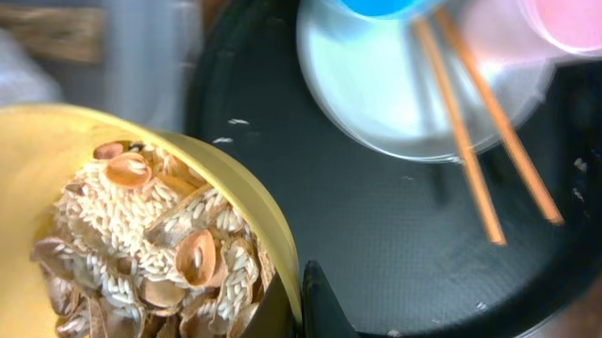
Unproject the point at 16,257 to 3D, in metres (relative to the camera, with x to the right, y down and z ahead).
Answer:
(-0.098, 0.031, 0.106)

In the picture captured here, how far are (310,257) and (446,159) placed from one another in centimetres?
14.0

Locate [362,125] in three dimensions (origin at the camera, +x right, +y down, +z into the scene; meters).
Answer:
(0.049, -0.034, 0.247)

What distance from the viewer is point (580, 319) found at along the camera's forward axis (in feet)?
0.88

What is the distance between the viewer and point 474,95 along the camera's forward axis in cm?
24.6

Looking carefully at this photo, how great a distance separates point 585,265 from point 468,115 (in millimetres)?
154

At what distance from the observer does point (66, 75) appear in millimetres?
249

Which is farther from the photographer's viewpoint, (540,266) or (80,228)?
(540,266)

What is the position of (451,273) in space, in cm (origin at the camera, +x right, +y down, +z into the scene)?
(12.9, 9.0, 26.1)

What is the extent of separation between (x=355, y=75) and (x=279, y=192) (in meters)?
0.11

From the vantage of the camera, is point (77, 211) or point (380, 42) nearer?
point (77, 211)

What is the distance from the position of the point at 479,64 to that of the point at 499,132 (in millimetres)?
55

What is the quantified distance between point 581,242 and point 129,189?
13.08 inches

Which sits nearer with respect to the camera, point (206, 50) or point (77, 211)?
point (77, 211)

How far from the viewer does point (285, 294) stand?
72mm

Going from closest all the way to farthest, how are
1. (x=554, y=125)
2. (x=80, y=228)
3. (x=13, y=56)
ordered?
1. (x=80, y=228)
2. (x=13, y=56)
3. (x=554, y=125)

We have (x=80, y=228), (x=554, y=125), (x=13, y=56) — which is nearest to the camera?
(x=80, y=228)

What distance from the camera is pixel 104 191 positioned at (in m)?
0.11

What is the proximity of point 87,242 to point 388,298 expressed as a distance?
9.17 inches

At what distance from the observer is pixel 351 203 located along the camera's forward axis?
257 mm

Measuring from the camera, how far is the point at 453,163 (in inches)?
10.00

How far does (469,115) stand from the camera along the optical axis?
0.808 feet

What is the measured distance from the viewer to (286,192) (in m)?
0.26
